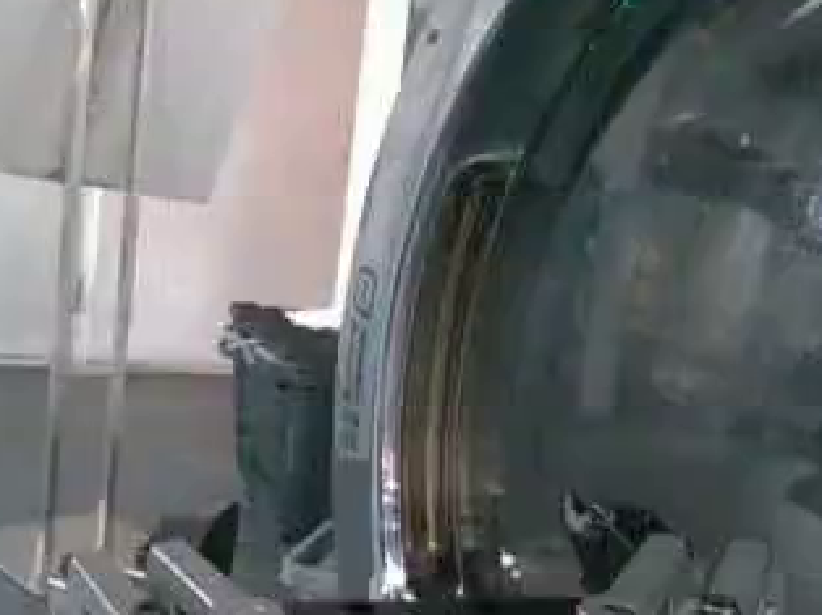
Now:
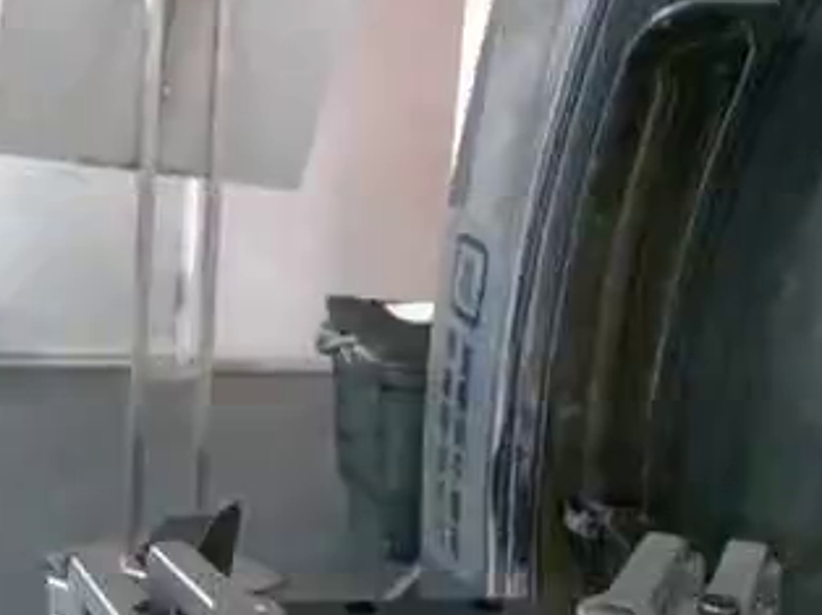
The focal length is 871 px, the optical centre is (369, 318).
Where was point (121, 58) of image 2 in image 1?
[51, 79]
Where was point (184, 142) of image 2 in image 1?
[106, 157]
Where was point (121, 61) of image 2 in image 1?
[51, 81]
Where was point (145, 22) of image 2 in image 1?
[74, 47]
